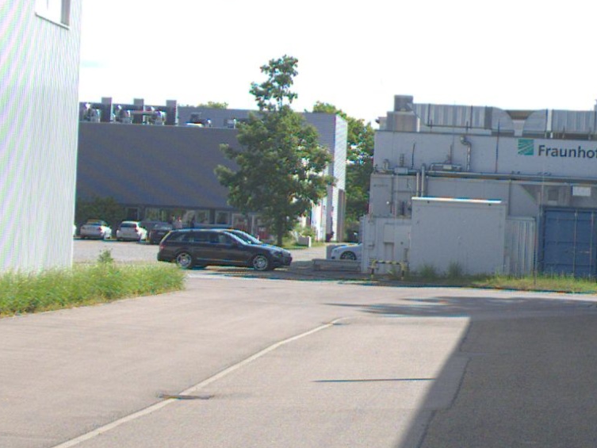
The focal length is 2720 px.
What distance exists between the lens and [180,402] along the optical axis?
25308 millimetres

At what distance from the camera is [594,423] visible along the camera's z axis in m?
22.2

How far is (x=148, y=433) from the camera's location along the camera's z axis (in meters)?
20.9

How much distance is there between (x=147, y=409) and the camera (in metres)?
23.7

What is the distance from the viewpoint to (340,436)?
67.2 ft

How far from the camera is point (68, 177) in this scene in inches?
2282

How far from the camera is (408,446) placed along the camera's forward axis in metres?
19.5

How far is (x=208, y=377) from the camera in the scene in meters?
28.9

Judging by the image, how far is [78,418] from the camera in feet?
72.8
